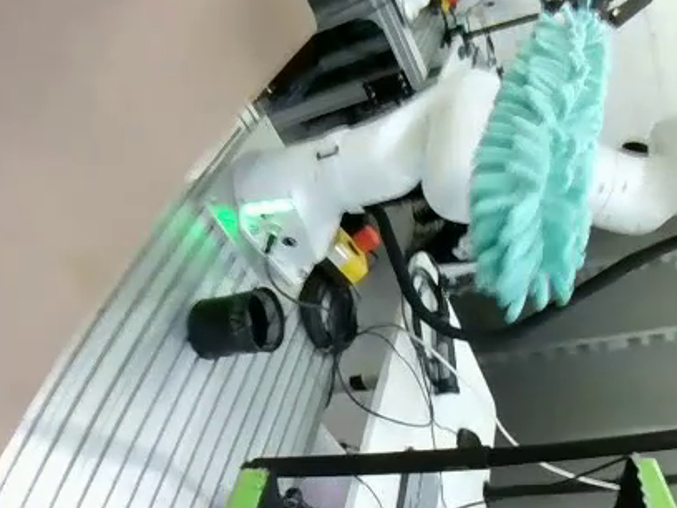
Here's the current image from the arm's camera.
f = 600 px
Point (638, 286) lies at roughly 2.84 m from the camera.
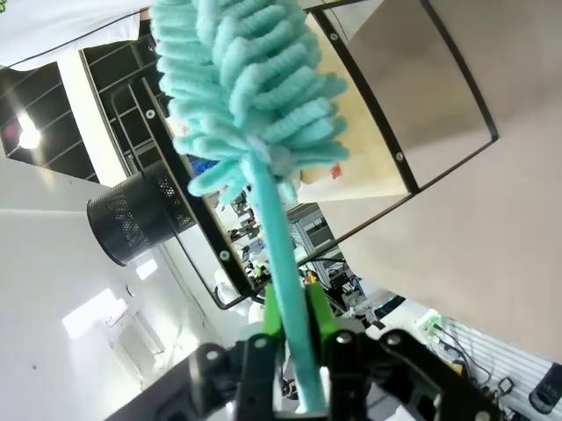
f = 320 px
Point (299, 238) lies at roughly 2.41 m from the camera.
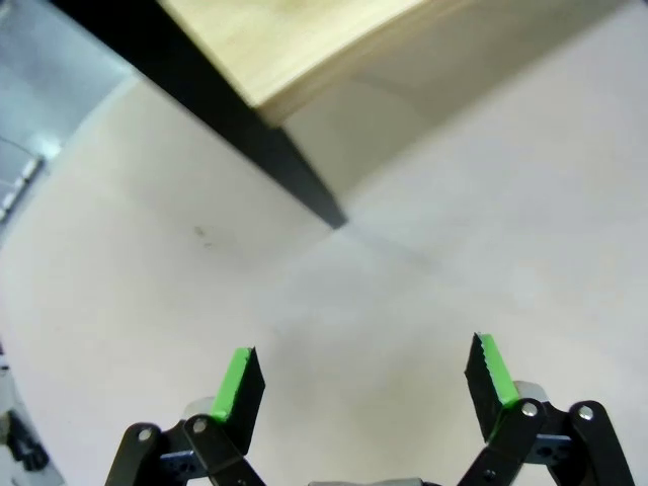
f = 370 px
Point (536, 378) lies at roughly 0.21 m from the camera.
